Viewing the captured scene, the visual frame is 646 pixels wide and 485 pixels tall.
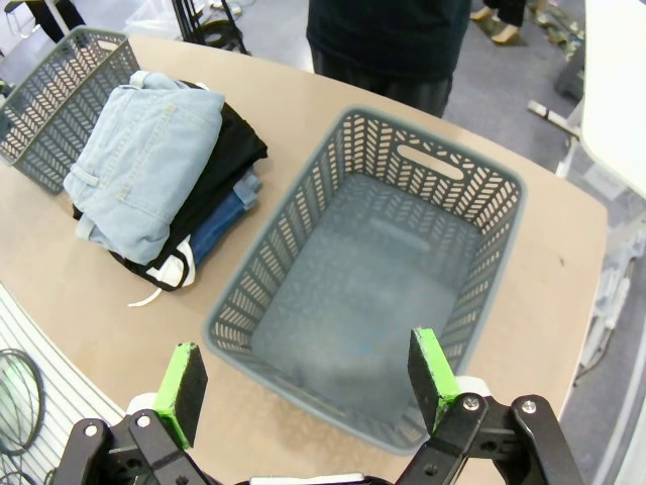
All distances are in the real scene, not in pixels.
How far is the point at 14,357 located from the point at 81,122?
51.7cm

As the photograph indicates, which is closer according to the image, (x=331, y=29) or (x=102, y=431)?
(x=102, y=431)

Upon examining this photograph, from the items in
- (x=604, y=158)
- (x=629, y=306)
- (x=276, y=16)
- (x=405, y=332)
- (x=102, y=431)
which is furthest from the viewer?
(x=276, y=16)

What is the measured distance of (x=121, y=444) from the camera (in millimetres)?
81

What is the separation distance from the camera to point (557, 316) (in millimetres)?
416

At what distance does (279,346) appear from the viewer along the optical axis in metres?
0.424

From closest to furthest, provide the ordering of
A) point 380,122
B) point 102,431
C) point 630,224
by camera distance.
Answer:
point 102,431 < point 380,122 < point 630,224

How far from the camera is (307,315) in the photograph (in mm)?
435

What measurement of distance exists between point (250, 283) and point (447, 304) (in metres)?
0.237

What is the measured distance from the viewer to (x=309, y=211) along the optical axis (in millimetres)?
425

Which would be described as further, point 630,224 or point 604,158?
point 630,224

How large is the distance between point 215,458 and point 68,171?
0.524 metres

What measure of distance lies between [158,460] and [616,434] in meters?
1.748

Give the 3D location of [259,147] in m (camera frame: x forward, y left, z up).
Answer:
(0.461, 0.083, 0.134)

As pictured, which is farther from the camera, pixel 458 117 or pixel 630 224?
pixel 458 117

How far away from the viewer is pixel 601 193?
4.686 feet

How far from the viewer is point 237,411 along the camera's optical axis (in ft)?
1.311

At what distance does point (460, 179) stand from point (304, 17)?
2114 mm

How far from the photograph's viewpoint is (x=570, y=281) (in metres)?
0.432

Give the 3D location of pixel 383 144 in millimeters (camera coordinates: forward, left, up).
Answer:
(426, -71, 126)

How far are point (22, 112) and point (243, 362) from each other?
2.291 ft

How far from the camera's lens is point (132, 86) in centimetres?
42.4

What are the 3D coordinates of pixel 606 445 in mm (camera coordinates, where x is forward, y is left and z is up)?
(1046, -1188, -820)
